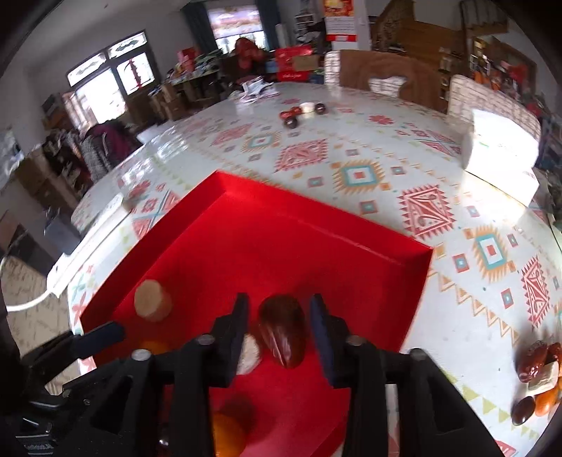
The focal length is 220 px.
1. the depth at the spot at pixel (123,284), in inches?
Looks like 7.3 in.
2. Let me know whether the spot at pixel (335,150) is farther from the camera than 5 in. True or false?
true
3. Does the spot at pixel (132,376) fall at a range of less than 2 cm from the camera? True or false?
false
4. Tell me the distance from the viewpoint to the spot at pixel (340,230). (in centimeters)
Around 18.2 cm.
